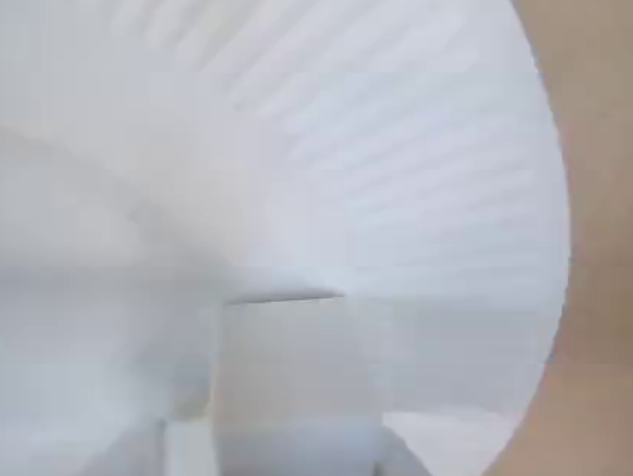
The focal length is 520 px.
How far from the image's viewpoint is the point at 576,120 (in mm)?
84

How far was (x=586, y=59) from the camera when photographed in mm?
79

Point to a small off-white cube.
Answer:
(294, 425)

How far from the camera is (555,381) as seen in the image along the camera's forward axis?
117 millimetres

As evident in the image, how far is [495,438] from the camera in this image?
113 millimetres

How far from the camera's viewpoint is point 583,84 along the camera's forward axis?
0.081 metres
